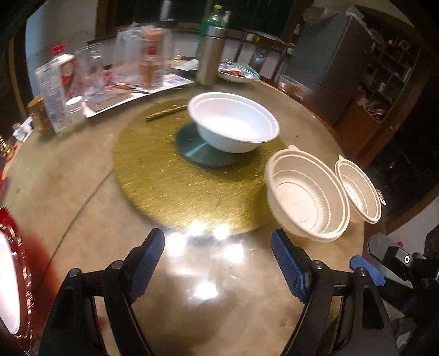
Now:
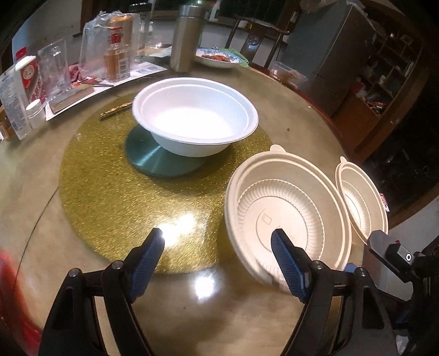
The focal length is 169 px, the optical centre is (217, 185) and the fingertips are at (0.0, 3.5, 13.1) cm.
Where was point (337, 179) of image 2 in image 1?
[337, 173]
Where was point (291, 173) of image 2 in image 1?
[304, 166]
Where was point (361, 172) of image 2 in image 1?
[357, 169]
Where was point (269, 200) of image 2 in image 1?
[288, 185]
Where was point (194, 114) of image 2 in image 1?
[227, 121]
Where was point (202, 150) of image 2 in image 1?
[239, 147]
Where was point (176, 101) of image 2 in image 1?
[215, 111]
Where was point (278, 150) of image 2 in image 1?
[294, 148]
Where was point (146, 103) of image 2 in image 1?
[196, 110]
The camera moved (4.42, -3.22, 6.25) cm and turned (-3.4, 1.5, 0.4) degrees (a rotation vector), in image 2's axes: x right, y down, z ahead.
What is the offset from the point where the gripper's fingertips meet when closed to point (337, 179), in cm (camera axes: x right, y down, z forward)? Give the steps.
Same point in image 1: (337, 173)
Lens distortion: too large to triangulate
Depth by eye: about 17.8 cm
Right of the camera: about 15.5 cm
Down from the camera: about -0.7 cm
From the fingertips = (right, down, depth) - fingertips = (15.5, -0.7, 17.8) - (0.0, 3.5, 13.1) = (15.5, -4.2, 4.7) cm
Would closing now pinch that exact spot? no
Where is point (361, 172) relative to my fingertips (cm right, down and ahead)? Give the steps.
Same point in image 1: (357, 169)
Lens distortion: too large to triangulate
Depth by eye: about 21.2 cm
Right of the camera: about 24.7 cm
Down from the camera: about -2.2 cm
From the fingertips = (right, down, depth) - fingertips = (24.7, -2.2, 21.2) - (0.0, 3.5, 13.1) = (24.7, -5.7, 8.1) cm
Would closing now pinch that exact spot? no
